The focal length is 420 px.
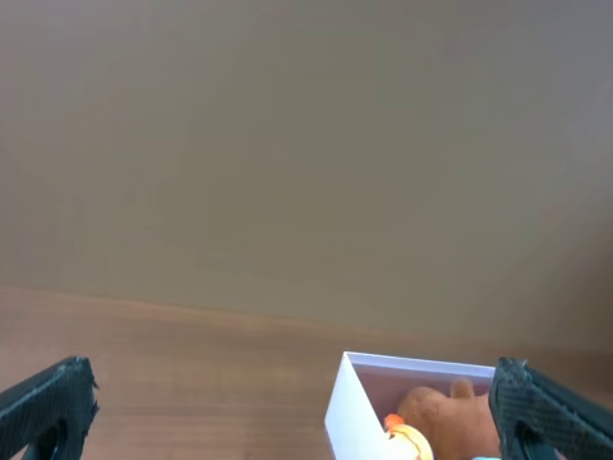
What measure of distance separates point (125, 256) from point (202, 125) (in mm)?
221

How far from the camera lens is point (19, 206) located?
1.801 feet

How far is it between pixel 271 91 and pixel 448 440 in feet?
1.520

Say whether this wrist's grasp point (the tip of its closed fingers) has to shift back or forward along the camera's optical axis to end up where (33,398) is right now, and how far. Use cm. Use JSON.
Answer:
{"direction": "back", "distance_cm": 2.2}

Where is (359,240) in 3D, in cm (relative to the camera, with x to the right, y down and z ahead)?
(8.4, 1.7, 66.4)

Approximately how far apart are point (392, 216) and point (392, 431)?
34.4cm

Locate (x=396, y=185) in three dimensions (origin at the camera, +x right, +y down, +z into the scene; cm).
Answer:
(13.9, -6.8, 64.8)

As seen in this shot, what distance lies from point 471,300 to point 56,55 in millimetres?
736

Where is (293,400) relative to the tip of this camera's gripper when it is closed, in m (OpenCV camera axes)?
(-0.013, 0.167, 0.392)

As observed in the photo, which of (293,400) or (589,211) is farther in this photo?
(589,211)

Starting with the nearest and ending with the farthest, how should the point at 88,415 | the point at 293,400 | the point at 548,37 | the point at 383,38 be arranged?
the point at 88,415
the point at 293,400
the point at 383,38
the point at 548,37

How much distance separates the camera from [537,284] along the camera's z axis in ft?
2.495

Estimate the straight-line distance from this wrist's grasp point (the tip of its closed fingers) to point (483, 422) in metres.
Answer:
0.383

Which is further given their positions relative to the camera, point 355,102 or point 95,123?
point 355,102

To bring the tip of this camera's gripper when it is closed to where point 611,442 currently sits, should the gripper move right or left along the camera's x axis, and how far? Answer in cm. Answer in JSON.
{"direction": "right", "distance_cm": 4.8}

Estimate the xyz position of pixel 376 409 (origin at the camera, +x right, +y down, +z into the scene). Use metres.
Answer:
(0.077, 0.201, 0.464)

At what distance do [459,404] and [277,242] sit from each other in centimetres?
33.4

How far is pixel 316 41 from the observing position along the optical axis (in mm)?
556

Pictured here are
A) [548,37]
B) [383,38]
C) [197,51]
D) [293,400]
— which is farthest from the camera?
[548,37]

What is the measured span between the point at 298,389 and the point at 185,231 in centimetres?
27.3

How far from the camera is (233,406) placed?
454mm

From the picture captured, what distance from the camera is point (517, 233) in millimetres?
719

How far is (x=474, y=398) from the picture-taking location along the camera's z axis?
0.428 m

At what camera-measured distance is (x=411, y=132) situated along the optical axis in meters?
0.624

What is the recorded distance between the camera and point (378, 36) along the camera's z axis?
1.862ft

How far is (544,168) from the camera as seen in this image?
688mm
